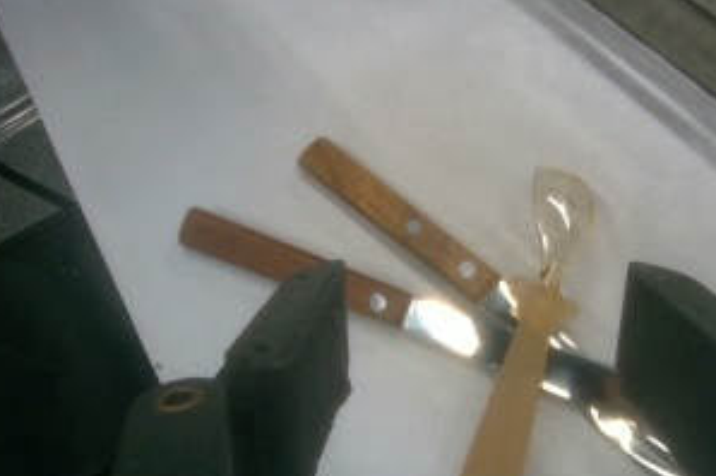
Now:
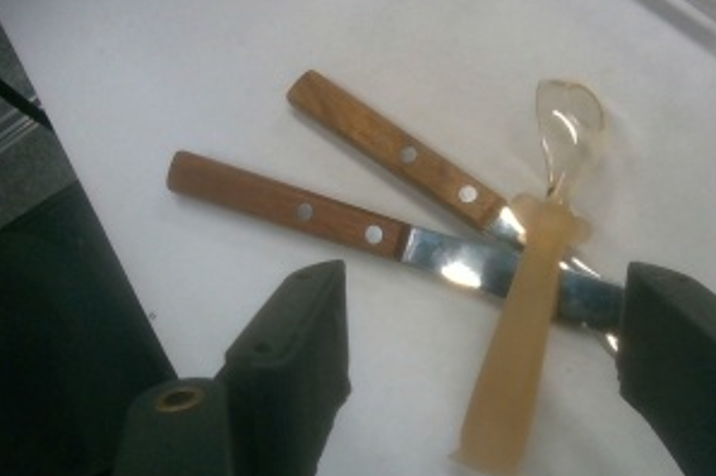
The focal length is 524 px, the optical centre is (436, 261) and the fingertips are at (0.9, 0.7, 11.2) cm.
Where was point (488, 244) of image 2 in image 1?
[485, 318]
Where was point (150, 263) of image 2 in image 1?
[157, 314]
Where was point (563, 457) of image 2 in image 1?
out of view
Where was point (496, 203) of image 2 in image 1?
[492, 279]
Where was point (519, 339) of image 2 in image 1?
[512, 404]
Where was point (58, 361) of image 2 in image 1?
[56, 400]
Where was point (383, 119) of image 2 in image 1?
[389, 190]
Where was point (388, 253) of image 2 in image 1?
[389, 320]
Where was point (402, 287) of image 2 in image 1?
[401, 352]
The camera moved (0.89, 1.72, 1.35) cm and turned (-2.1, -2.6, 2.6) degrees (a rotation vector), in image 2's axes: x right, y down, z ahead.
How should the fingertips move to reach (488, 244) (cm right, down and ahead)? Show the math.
Match in image 1: (485, 318)
Lens distortion: small
With the camera's turn undone = (485, 318) rotated by (2.1, 2.6, -2.6) degrees = (511, 296)
Shift in y = 296 − 244 = 52 px
Pixels from centre = 296 − 261 = 35 px
Depth = (focal length × move down − pixels from centre × move ahead) / shift = (524 × 1.72 − 35 × 1.35) / 52 = (901.28 − 47.25) / 52 = 854.03 / 52 = 16.4 cm
Right of the camera = (x − centre x) × depth / focal length = (488 − 436) × 16.4 / 524 = 1.6 cm
Down from the camera = (y − centre y) × depth / focal length = (244 − 261) × 16.4 / 524 = -0.5 cm
Offset = (right, down, depth) − fingertips = (1.6, -0.5, 16.4) − (0.9, 0.7, 11.2) = (0.7, -1.2, 5.2) cm
Between the fingers? no
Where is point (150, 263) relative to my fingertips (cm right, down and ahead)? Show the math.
Match in image 1: (157, 314)
Lens distortion: small
With the camera's turn undone = (157, 314) rotated by (2.1, 2.6, -2.6) degrees = (190, 305)
Shift in y = 305 − 263 = 42 px
Pixels from centre = 305 − 261 = 44 px
Depth = (focal length × move down − pixels from centre × move ahead) / shift = (524 × 1.72 − 44 × 1.35) / 42 = (901.28 − 59.4) / 42 = 841.88 / 42 = 20.0 cm
Right of the camera = (x − centre x) × depth / focal length = (150 − 436) × 20.0 / 524 = -10.9 cm
Down from the camera = (y − centre y) × depth / focal length = (263 − 261) × 20.0 / 524 = 0.1 cm
Offset = (right, down, depth) − fingertips = (-10.9, 0.1, 20.0) − (0.9, 0.7, 11.2) = (-11.8, -0.6, 8.8) cm
Between the fingers? no
